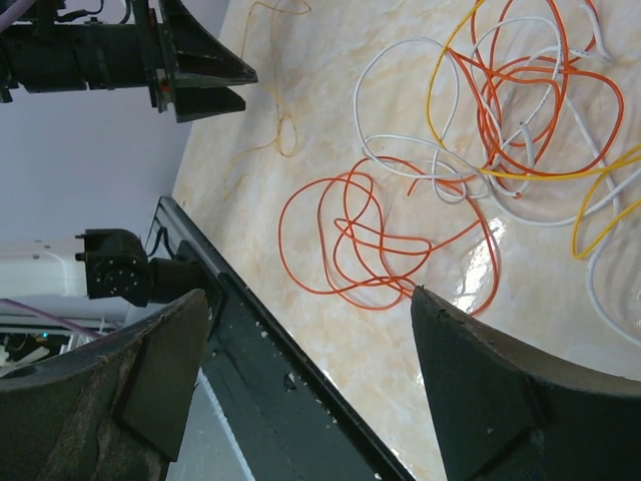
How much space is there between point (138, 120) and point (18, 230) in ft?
0.941

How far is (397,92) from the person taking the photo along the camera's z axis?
31.8 centimetres

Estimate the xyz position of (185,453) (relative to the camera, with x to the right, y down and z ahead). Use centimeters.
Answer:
(-17.1, 26.7, 49.5)

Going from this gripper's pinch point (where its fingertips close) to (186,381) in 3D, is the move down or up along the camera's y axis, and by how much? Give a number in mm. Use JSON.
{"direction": "down", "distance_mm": 22}

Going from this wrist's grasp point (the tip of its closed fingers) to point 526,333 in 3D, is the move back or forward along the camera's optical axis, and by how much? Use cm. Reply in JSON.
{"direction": "forward", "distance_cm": 6.1}

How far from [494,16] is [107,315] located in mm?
850

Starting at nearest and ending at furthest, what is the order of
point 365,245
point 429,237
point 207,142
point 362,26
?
point 429,237 → point 365,245 → point 362,26 → point 207,142

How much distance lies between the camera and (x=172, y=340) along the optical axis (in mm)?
109

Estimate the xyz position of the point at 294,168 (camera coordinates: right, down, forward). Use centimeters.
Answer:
(-2.7, -8.0, 42.0)

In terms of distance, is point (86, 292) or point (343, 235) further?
point (86, 292)

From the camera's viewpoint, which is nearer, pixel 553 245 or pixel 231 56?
pixel 553 245

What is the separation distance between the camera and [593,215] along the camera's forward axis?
0.195 metres

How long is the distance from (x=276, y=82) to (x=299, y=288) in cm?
26.8

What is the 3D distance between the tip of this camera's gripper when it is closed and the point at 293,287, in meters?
0.238

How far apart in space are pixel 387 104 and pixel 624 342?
234mm

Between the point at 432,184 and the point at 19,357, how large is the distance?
128.1 cm

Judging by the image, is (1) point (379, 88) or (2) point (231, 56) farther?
(2) point (231, 56)

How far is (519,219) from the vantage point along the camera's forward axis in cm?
22.3

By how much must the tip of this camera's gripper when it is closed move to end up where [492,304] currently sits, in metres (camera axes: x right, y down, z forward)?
(0.104, 0.015, 0.078)

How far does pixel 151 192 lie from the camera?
78.3cm

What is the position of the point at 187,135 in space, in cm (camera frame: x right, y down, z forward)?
(-26.2, -21.4, 77.4)

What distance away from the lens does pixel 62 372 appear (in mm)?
71

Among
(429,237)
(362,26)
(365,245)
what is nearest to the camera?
(429,237)

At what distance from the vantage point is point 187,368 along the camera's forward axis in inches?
4.80

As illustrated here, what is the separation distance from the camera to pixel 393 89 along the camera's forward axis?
0.322 metres

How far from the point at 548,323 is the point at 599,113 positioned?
0.111 m

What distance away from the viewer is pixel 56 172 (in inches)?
26.92
